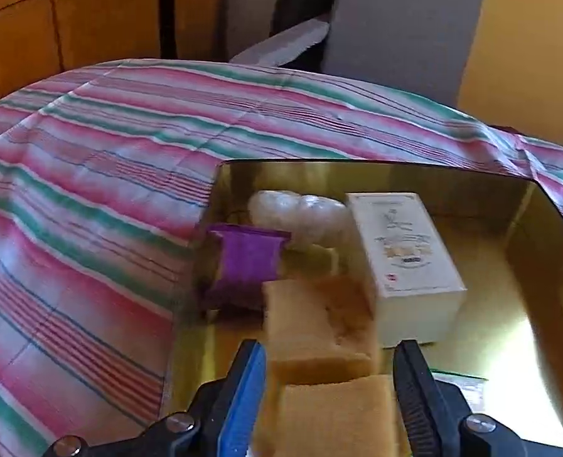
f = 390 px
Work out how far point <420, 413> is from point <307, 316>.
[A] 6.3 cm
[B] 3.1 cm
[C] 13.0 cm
C
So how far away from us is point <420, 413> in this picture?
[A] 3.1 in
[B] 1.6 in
A
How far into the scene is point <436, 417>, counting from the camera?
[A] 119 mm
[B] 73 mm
B
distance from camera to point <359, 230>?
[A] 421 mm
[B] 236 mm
B
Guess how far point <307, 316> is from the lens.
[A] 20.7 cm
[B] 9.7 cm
A
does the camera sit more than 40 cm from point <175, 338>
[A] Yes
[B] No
B
